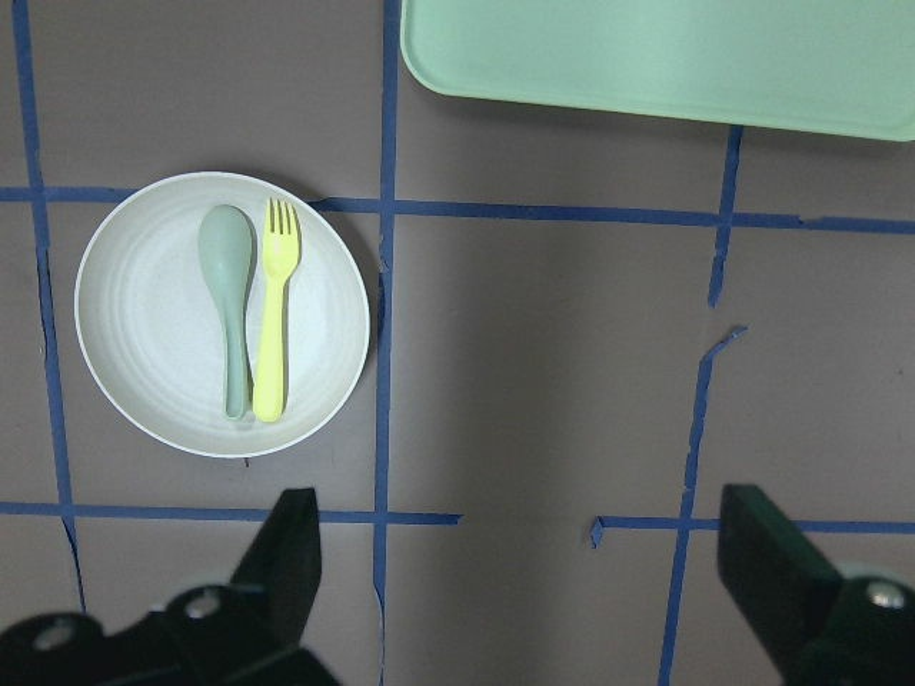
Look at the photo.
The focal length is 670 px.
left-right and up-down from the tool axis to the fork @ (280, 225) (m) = 0.15 left and 0.05 up
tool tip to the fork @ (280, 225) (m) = 0.34
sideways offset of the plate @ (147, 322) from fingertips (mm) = 246 left
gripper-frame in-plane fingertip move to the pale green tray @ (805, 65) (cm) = 21 right and 16 up
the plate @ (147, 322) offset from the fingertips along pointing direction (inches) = 12
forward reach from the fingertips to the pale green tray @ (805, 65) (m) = 0.33
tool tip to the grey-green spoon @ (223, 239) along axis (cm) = 30
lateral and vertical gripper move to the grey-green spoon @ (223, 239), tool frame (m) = 0.18 left and 0.05 up
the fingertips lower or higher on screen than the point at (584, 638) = higher
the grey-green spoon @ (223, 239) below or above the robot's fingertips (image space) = above
